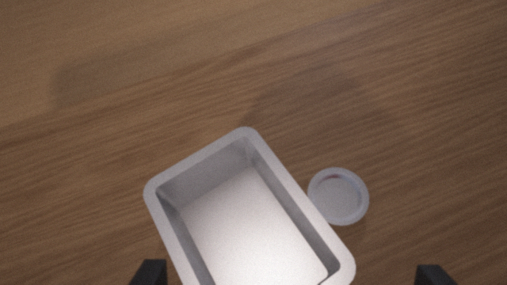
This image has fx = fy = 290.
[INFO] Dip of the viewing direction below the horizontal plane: 61°
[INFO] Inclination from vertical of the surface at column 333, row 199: 90°
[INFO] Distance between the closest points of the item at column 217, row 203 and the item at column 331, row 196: 11 mm
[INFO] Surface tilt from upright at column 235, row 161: 0°
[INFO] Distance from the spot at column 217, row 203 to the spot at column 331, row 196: 98 mm
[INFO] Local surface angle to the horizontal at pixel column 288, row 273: 0°
